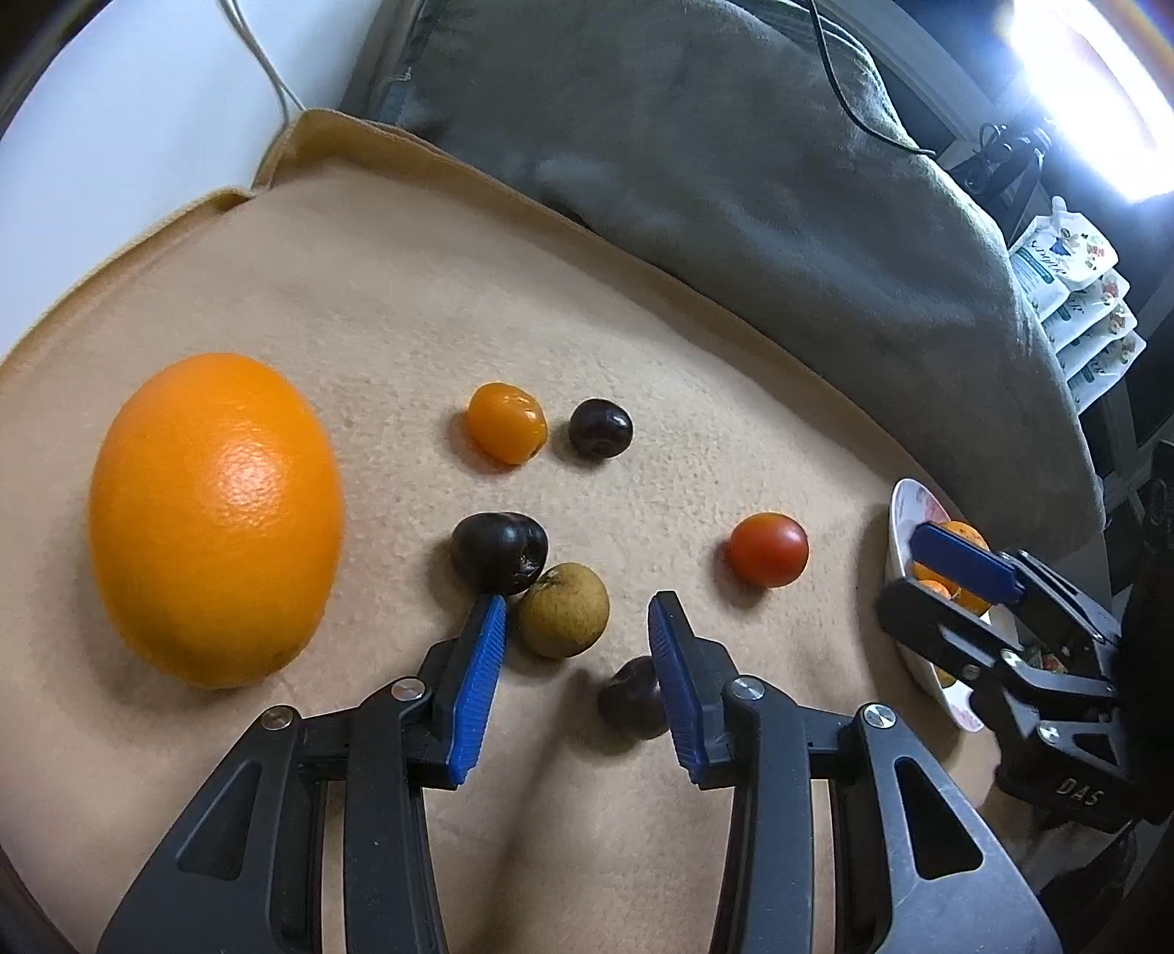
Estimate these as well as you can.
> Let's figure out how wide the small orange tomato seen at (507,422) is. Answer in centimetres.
2.8 cm.
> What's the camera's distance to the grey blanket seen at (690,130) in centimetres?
17.6 cm.
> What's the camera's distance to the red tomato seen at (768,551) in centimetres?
15.8 cm.
